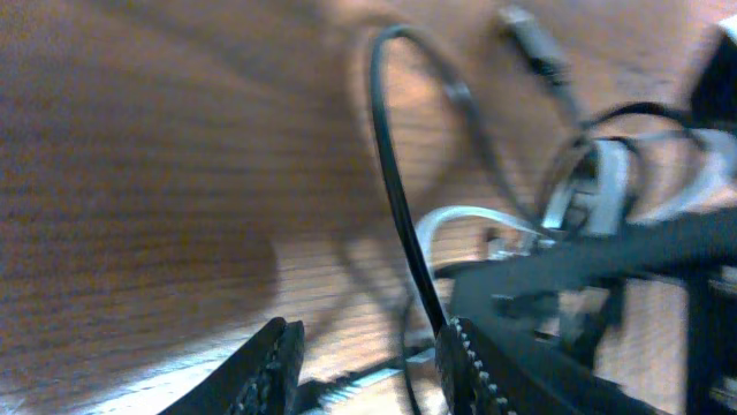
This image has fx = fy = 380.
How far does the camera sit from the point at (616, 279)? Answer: approx. 8.8 centimeters
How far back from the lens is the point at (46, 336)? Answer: approx. 7.8 centimeters
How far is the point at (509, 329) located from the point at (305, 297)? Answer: approx. 5.8 centimeters
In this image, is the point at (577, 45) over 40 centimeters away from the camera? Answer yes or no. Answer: no
